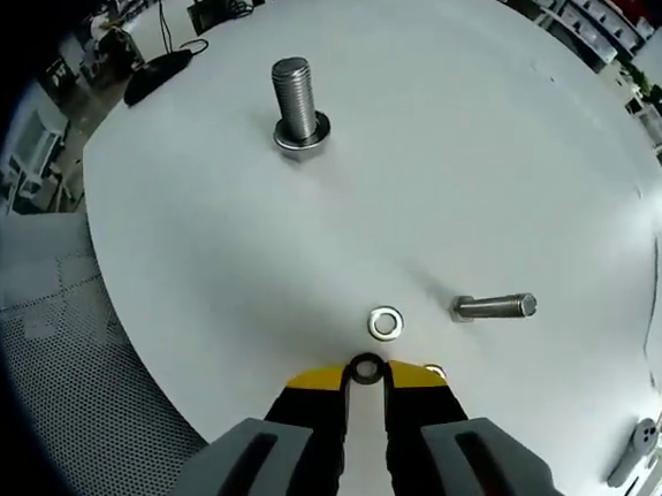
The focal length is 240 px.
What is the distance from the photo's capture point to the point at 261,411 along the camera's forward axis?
115 millimetres

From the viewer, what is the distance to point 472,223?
5.36 inches

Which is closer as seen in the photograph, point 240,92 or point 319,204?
point 319,204

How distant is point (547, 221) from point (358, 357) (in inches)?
6.89

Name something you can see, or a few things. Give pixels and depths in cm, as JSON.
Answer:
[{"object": "washer", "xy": [366, 369], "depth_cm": 11.8}, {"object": "loose bolt", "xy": [495, 307], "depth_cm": 8.3}]

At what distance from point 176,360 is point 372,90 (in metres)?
0.25

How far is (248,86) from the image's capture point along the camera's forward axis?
0.18 meters

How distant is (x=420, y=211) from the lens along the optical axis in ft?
0.46

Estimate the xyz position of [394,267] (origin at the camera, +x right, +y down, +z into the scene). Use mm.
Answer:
(35, 11, 132)

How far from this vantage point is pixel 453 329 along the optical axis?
121mm

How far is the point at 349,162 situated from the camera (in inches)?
5.94

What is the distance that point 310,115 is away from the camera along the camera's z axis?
0.408 ft

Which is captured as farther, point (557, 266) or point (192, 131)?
point (192, 131)

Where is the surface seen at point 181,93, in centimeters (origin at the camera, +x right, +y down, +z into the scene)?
(-17.3, -17.3, 19.2)

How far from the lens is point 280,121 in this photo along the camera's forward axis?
13.9 centimetres

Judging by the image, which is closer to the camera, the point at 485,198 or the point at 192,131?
the point at 485,198

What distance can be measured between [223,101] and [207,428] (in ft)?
0.85

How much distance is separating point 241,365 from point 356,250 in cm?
9.6
